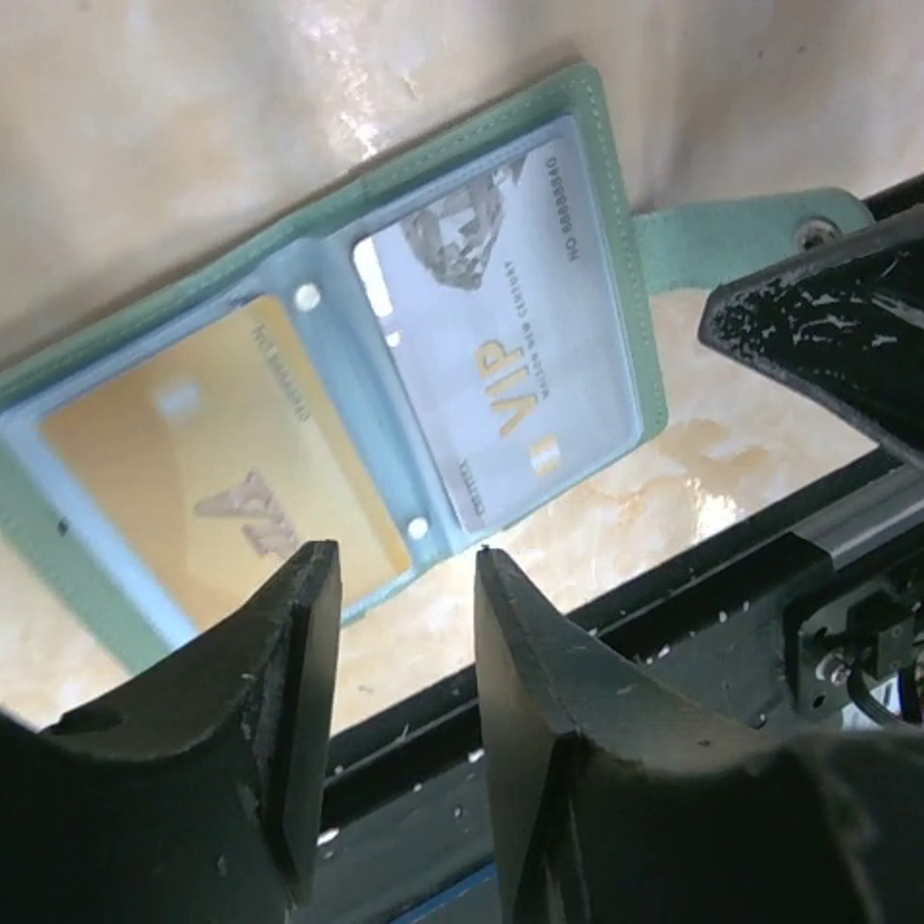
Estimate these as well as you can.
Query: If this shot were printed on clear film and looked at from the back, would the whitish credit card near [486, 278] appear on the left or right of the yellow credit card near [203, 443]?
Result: left
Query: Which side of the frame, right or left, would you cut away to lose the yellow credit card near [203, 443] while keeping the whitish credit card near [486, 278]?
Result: left
